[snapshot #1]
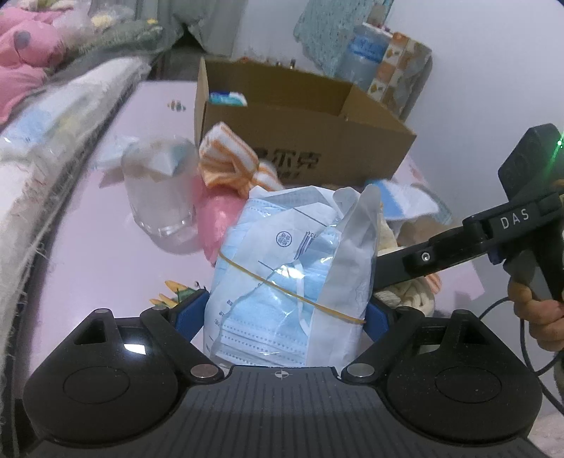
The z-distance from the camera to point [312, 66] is 75.1 in.
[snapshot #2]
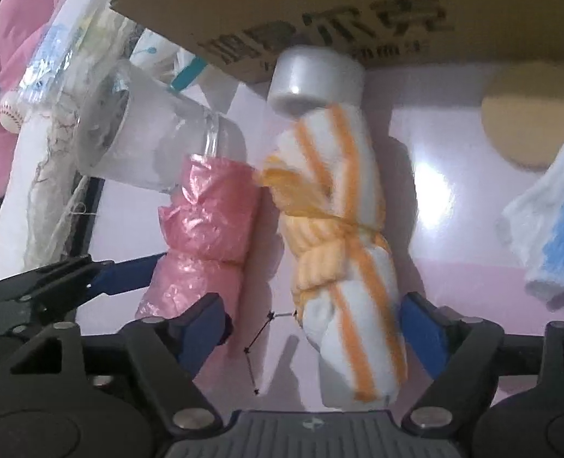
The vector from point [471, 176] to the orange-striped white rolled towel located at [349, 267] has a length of 2.8 in.
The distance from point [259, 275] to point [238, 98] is 4.8 in.
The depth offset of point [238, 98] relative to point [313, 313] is 4.4 in.
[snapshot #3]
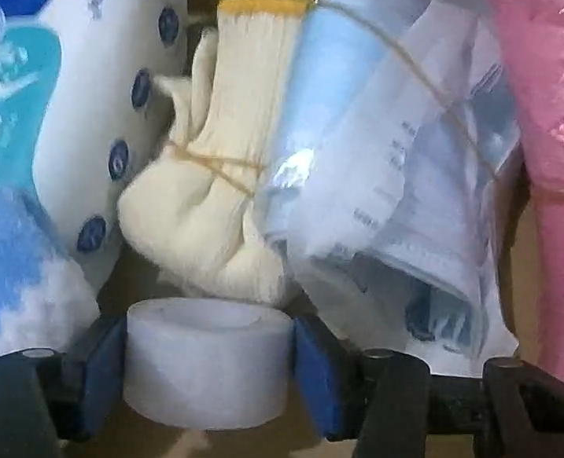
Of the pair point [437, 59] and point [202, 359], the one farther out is point [437, 59].
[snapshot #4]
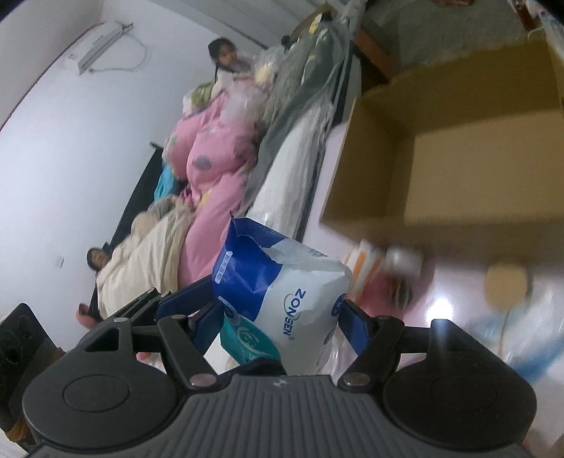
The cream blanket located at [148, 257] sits 24.0 in from the camera.
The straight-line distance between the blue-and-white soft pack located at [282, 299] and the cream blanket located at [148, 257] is 23.6 in.
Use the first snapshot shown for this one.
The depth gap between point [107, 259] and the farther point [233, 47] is 81.4 in.
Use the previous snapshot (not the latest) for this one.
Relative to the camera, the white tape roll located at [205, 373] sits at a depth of 4.5 in.
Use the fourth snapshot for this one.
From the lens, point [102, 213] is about 77.4 in away.
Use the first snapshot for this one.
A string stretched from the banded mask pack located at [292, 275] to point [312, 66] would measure 90.6 in.
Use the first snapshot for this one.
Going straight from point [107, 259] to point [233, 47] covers 114.1 in.
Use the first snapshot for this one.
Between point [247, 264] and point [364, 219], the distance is 2.3 in.
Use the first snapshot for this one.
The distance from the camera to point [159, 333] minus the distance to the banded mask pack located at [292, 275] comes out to -1.6 in.
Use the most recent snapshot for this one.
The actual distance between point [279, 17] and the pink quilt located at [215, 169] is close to 103.6 in.
